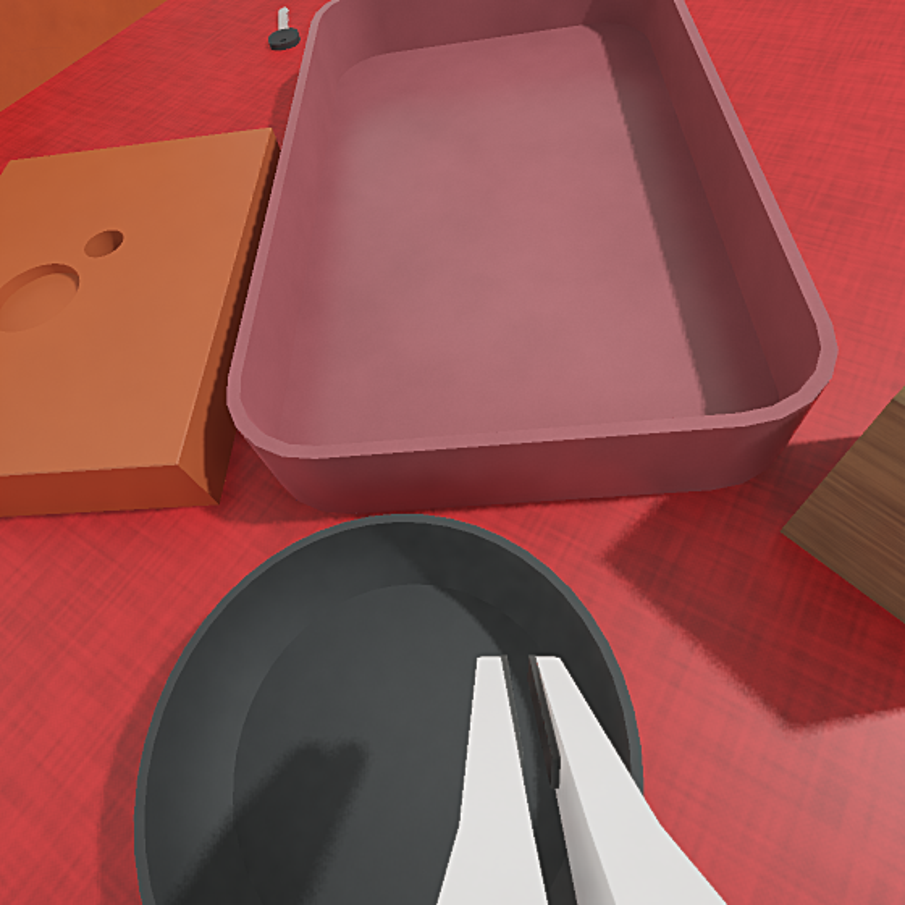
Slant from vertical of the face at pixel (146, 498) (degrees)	0 deg
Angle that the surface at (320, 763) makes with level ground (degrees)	0 deg
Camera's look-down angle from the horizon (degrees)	58 deg
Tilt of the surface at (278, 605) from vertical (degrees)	23 deg
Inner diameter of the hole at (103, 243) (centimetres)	1.7 cm
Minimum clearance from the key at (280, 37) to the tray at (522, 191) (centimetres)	5.9 cm
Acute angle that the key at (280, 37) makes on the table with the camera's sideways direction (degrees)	82 deg
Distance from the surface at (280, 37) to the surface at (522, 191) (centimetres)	23.9 cm
